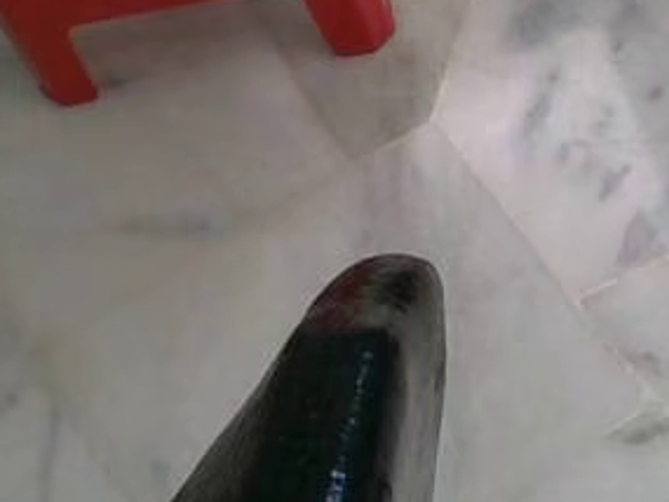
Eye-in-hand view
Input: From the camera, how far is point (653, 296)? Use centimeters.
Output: 76.5 centimeters.
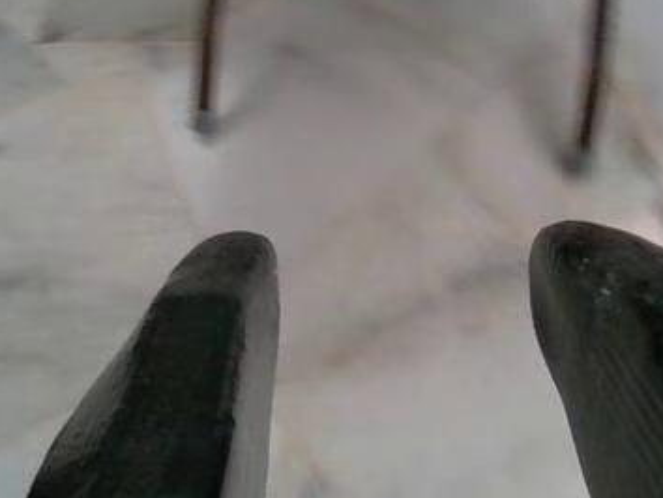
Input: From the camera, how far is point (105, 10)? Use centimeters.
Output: 93.2 centimeters.
